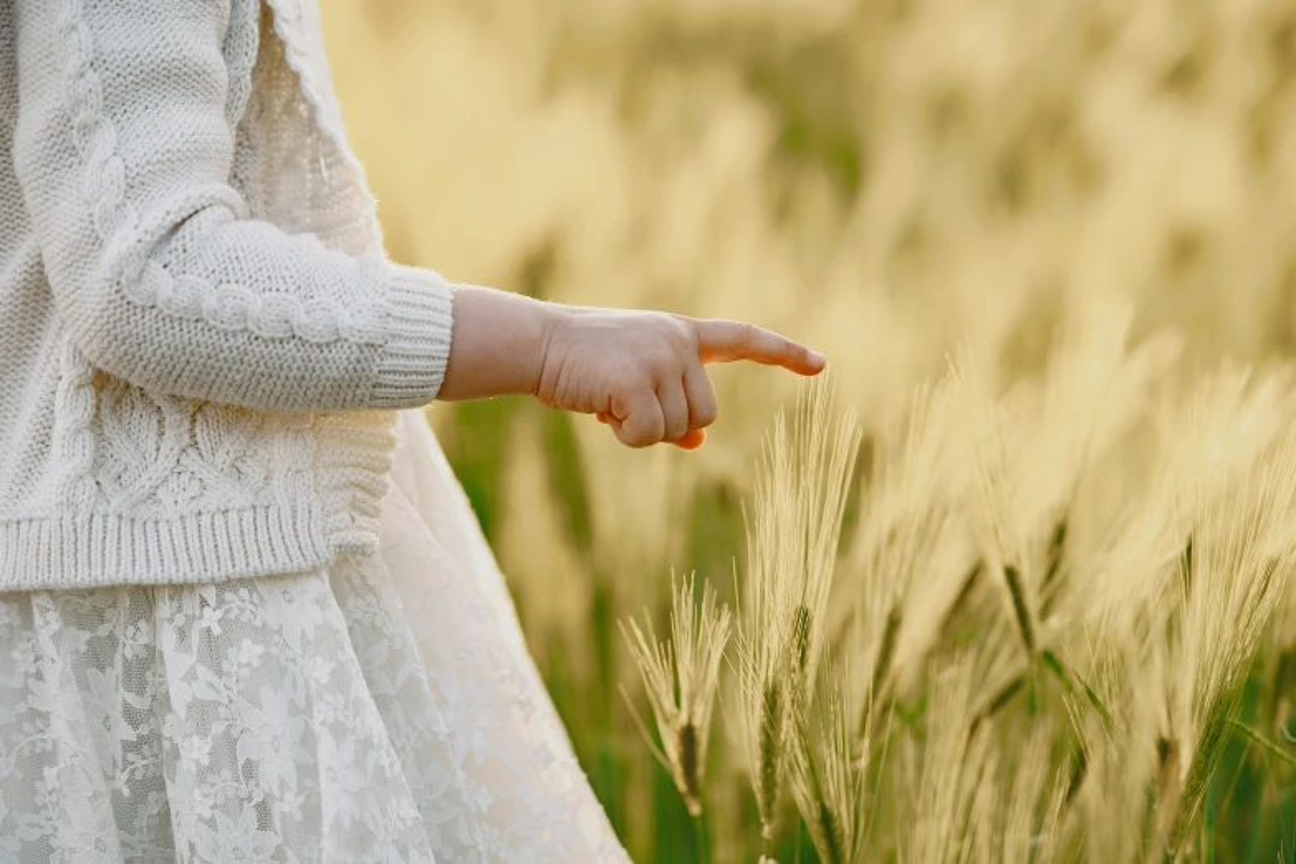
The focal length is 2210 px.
longest side of the sleeve cuff at [414, 340]:
7.0 cm
